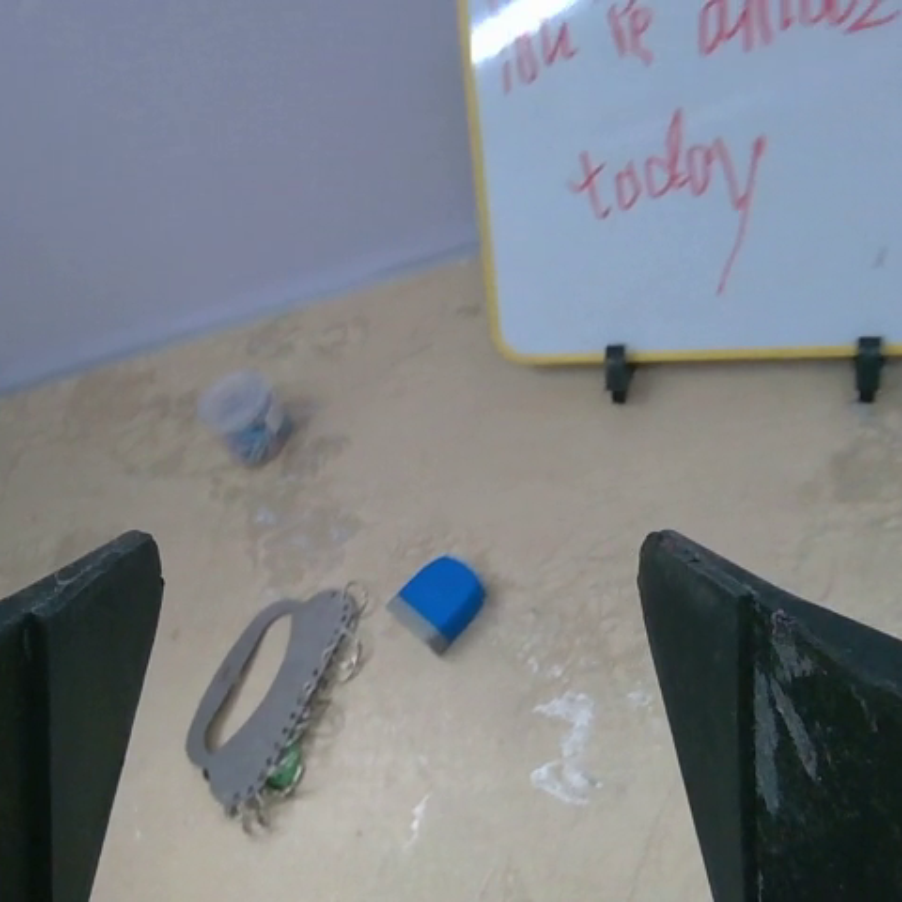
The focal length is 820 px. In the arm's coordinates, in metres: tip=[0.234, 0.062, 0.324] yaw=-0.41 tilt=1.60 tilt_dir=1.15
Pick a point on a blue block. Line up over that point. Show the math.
Blue block: pixel (435, 606)
Spot straight below the gripper: below the picture
Offset right in the picture ≈ -0.099 m
Offset up in the picture ≈ 0.168 m
Picture right, in the arm's axes = (cos(yaw), sin(yaw)) = (cos(-0.41), sin(-0.41)) = (0.917, -0.399)
Picture up, in the arm's axes = (-sin(yaw), cos(yaw)) = (0.399, 0.917)
Move = offset right × picture right + offset up × picture up = -0.099 × (0.917, -0.399) + 0.168 × (0.399, 0.917) = (-0.024, 0.194) m
Target = tip + move = (0.234, 0.062) + (-0.024, 0.194) = (0.210, 0.256) m
Distance to move = √((-0.024)² + 0.194²) = 0.195 m
Lined up to begin with (within 0.02 m)? 0.195 ≥ 0.02, so no
